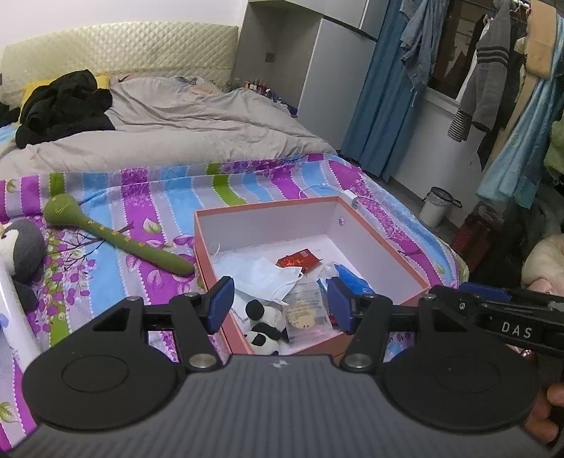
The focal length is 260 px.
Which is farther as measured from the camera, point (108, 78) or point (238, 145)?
point (108, 78)

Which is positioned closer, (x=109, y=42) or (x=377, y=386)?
(x=377, y=386)

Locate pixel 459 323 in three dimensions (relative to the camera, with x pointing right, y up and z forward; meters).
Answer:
(0.061, -0.035, 0.070)

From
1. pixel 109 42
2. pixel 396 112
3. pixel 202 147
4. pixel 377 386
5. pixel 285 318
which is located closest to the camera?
pixel 377 386

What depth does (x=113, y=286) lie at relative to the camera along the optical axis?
0.402 metres

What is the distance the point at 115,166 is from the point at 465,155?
91.05 inches

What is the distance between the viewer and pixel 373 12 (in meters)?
1.600

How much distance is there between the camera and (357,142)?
243.8 centimetres

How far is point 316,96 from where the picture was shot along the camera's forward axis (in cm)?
194.4

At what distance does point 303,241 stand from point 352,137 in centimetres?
211.7

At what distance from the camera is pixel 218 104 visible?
107.0cm

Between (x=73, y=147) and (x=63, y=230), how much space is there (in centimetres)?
30.6

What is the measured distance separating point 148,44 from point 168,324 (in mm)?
1930

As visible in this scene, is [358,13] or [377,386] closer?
[377,386]

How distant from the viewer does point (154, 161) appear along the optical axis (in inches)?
25.51

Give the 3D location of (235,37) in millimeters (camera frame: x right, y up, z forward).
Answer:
(-351, 1397, 1639)

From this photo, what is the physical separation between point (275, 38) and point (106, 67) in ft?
4.458

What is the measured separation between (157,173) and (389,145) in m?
2.076

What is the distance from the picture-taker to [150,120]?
0.869m

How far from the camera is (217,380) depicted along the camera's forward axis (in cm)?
5.1

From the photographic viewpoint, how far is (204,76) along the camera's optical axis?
1690mm

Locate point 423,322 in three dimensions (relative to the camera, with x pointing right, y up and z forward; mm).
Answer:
(48, -34, 75)

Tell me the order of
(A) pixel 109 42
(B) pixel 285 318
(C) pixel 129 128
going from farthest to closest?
1. (A) pixel 109 42
2. (C) pixel 129 128
3. (B) pixel 285 318
